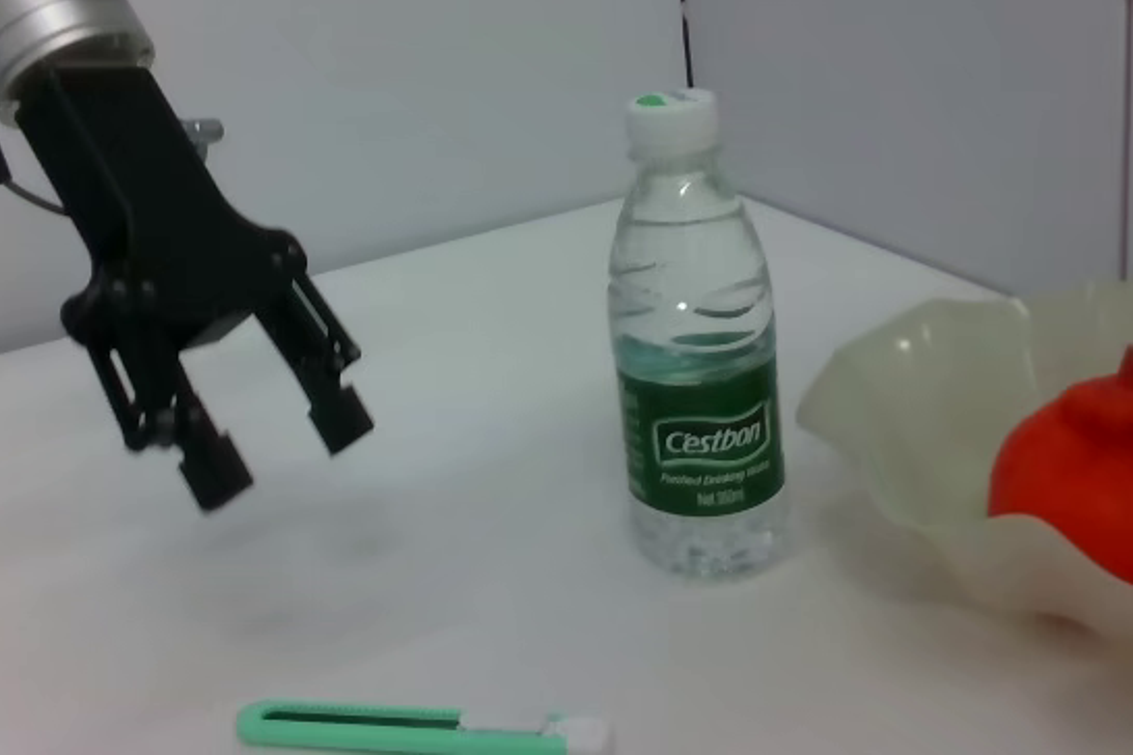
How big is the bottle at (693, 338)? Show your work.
Real size ≈ 17.9 cm
Opposite edges: (667, 95), (720, 575)
Size in pixels = √((720 − 667)² + (575 − 95)²) = 483 px
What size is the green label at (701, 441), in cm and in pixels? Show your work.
Real size ≈ 5.5 cm
Opposite edges: (628, 449), (779, 434)
Size in pixels = √((779 − 628)² + (449 − 434)²) = 152 px
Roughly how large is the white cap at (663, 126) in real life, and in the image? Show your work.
Real size ≈ 3.1 cm
Opposite edges: (627, 131), (717, 119)
Size in pixels = √((717 − 627)² + (131 − 119)²) = 91 px
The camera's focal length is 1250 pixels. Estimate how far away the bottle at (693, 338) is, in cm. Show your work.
Depth = focal length × real size / size in pixels = 1250 × 17.9 / 483 = 46.3 cm
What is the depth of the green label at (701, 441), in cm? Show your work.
Depth = focal length × real size / size in pixels = 1250 × 5.5 / 152 = 45.2 cm
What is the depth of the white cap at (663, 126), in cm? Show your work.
Depth = focal length × real size / size in pixels = 1250 × 3.1 / 91 = 42.6 cm
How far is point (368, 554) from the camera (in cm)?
52.6
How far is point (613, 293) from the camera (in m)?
0.461
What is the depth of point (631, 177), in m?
0.966
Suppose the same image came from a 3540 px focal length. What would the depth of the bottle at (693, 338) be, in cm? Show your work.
Depth = focal length × real size / size in pixels = 3540 × 17.9 / 483 = 131.2 cm
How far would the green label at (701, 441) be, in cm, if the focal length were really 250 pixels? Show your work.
Depth = focal length × real size / size in pixels = 250 × 5.5 / 152 = 9.0 cm
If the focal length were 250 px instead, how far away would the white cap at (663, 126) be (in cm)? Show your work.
Depth = focal length × real size / size in pixels = 250 × 3.1 / 91 = 8.5 cm
